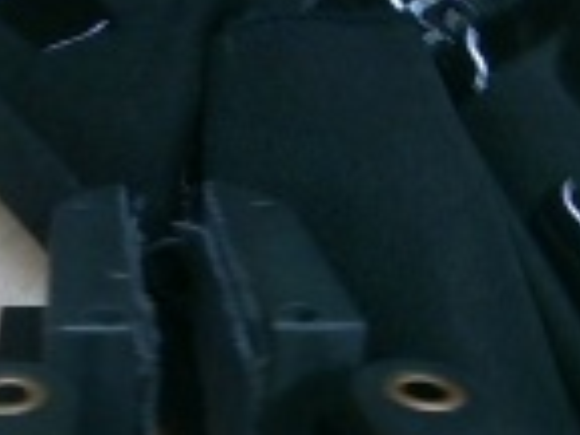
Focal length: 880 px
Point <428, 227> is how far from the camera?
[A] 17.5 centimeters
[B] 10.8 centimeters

B

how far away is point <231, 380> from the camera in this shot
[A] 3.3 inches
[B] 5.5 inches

A

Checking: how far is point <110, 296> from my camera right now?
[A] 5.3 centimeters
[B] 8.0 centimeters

B

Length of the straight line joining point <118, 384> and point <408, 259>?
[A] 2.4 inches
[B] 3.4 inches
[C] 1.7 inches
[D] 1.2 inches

C

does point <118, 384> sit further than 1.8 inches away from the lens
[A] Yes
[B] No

A

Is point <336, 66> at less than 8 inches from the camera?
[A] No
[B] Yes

B

